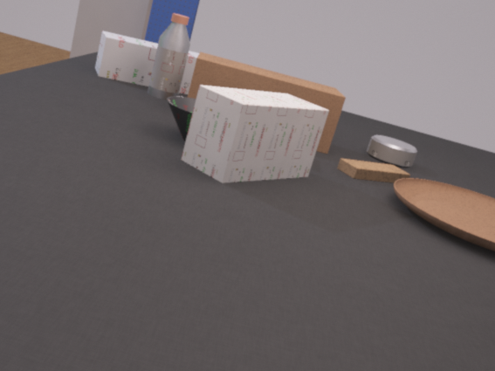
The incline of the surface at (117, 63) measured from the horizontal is 90 deg.
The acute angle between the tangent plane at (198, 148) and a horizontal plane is 90 deg.
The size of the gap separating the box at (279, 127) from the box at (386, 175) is 97mm.
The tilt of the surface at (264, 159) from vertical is 0 deg.
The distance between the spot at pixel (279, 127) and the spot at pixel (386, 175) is 260mm.
